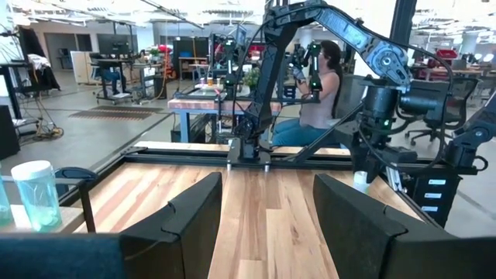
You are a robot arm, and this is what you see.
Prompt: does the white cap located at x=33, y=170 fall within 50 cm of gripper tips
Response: Yep

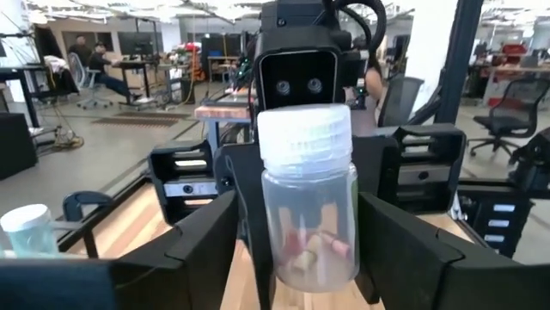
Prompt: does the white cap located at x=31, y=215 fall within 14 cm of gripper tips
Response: Nope

